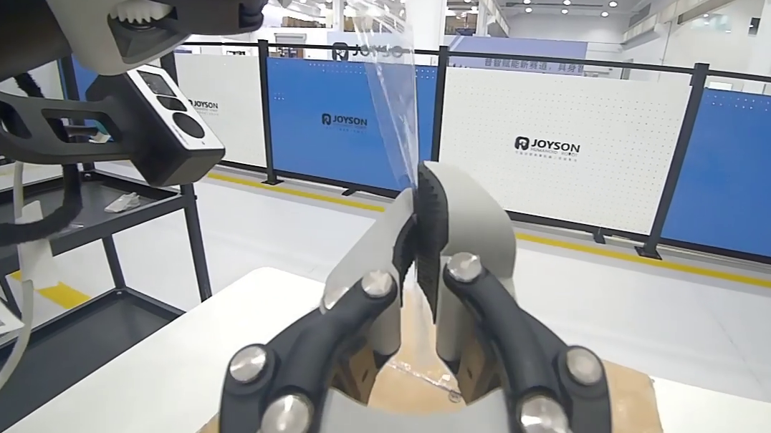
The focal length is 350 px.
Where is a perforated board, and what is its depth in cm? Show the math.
Location: (618, 128)
Endpoints: (441, 139), (670, 158)
Apparent size = sqrt((670 - 441)**2 + (158 - 139)**2) = 230 px
True size ~ 144.8 cm
Depth = focal length * true size / apparent size = 350 * 144.8 / 230 = 220.3 cm
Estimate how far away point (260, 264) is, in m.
1.764
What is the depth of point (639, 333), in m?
1.471
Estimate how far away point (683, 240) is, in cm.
215.4
